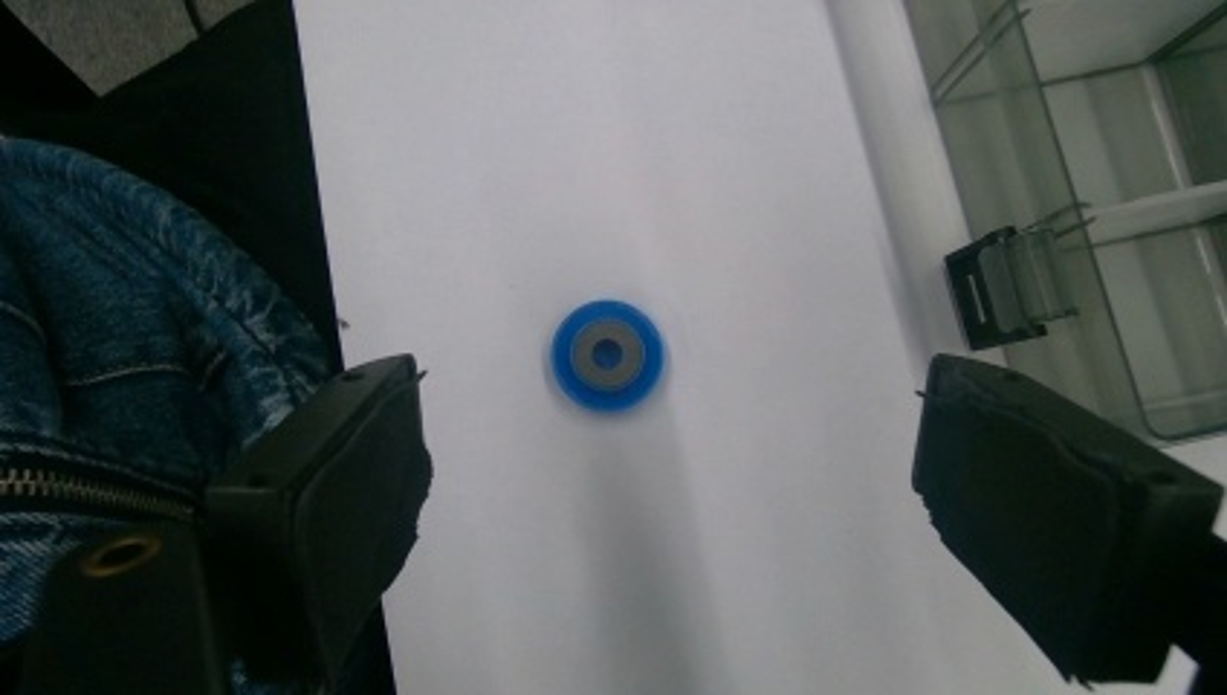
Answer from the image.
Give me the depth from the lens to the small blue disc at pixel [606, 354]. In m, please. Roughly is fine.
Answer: About 0.17 m.
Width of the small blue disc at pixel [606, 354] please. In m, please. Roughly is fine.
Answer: About 0.03 m.
